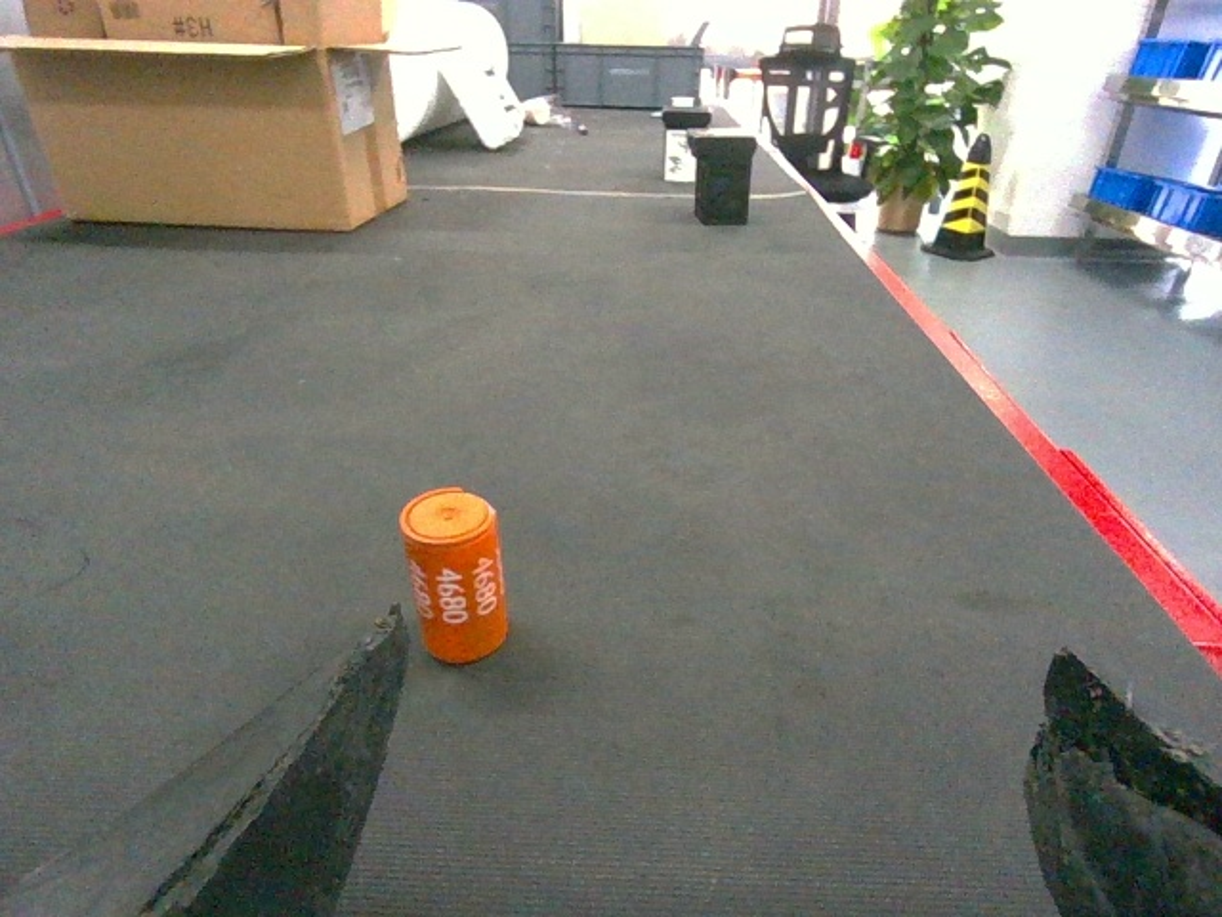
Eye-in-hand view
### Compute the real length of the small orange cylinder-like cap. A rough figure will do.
Approximately 9 centimeters

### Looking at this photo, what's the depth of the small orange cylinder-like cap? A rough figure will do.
Approximately 36 centimeters

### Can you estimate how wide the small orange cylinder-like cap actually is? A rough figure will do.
Approximately 4 centimeters

